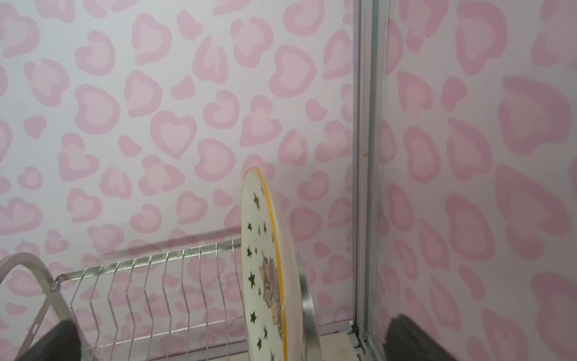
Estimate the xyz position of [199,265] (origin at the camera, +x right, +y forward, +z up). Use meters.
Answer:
(-0.172, 0.584, -0.151)

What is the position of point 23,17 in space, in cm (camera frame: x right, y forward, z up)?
(-35.3, 34.6, 20.4)

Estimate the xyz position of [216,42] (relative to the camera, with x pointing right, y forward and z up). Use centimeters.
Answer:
(-10.4, 42.2, 18.3)

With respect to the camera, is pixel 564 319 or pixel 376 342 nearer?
pixel 564 319

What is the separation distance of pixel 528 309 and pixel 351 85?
0.315 metres

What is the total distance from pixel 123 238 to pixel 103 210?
0.198 feet

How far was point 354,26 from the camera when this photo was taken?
45.3 cm

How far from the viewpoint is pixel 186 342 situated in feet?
2.175

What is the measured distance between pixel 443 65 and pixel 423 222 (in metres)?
0.200

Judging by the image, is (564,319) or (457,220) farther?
(457,220)

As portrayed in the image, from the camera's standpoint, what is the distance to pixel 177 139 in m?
0.469

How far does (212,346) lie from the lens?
26.61 inches

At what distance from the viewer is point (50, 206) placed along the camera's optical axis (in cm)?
46.3

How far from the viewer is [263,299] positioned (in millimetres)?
338

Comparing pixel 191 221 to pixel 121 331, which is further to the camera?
pixel 121 331

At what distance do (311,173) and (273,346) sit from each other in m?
0.294

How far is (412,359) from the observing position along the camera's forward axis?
0.084m

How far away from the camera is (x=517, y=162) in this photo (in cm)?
31.8

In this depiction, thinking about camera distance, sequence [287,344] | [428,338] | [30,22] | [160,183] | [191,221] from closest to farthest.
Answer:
[428,338] < [287,344] < [30,22] < [160,183] < [191,221]

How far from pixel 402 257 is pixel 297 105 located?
11.00 inches

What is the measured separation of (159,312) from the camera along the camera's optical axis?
61.3 centimetres

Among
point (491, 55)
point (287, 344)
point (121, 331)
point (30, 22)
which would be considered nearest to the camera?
point (287, 344)

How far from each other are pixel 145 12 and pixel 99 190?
276mm
